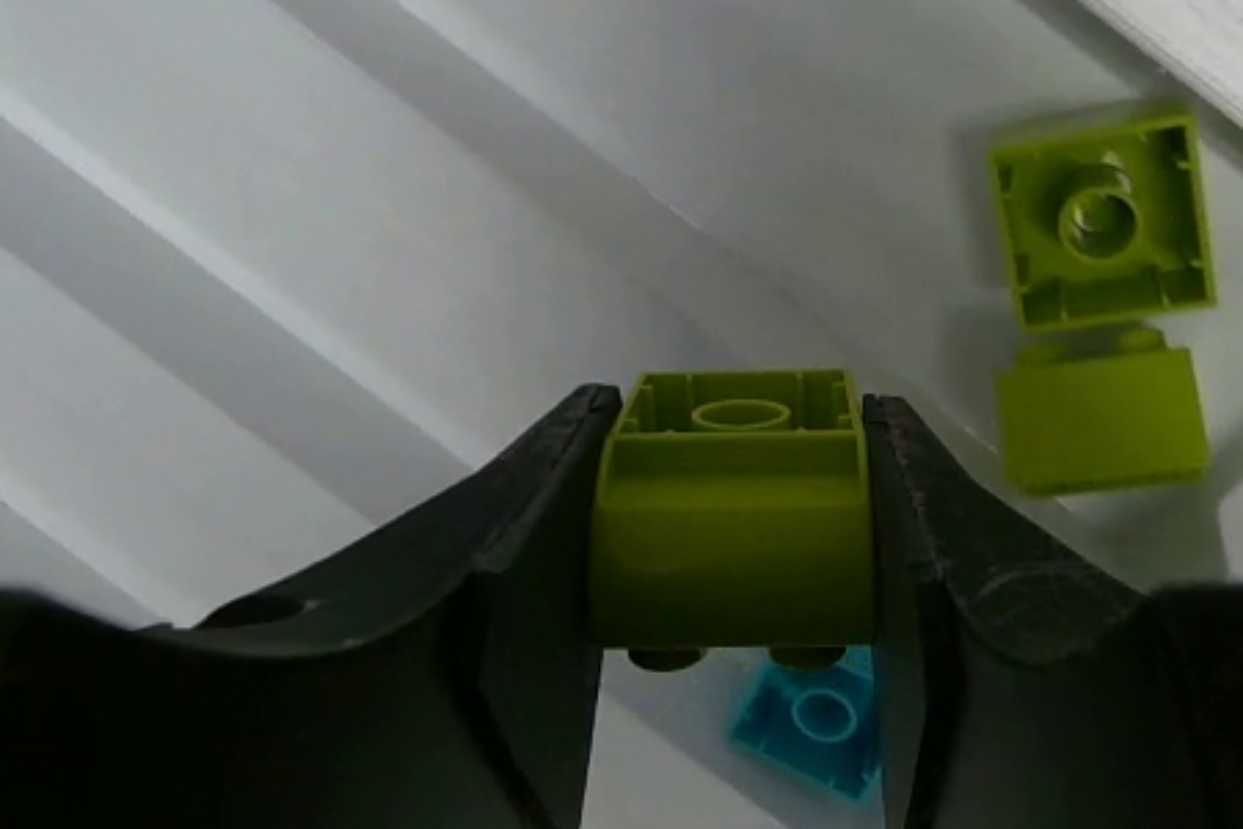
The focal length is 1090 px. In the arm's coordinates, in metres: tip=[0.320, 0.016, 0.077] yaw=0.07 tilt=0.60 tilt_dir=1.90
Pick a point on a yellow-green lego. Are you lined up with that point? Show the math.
Yellow-green lego: pixel (731, 499)
Spot straight below the gripper: (742, 418)
Gap right in the picture ~ 0.005 m
Gap up in the picture ~ 0.003 m
Picture right, in the arm's axes = (cos(yaw), sin(yaw)) = (cos(0.07), sin(0.07)) = (0.998, 0.070)
Picture up, in the arm's axes = (-sin(yaw), cos(yaw)) = (-0.070, 0.998)
Move = gap right * picture right + gap up * picture up = 0.005 * (0.998, 0.070) + 0.003 * (-0.070, 0.998) = (0.005, 0.003) m
Target = tip + move = (0.320, 0.016) + (0.005, 0.003) = (0.325, 0.019) m
Distance to move = sqrt(0.005**2 + 0.003**2) = 0.006 m
Lined up (within 0.02 m)? 0.006 < 0.02, so yes
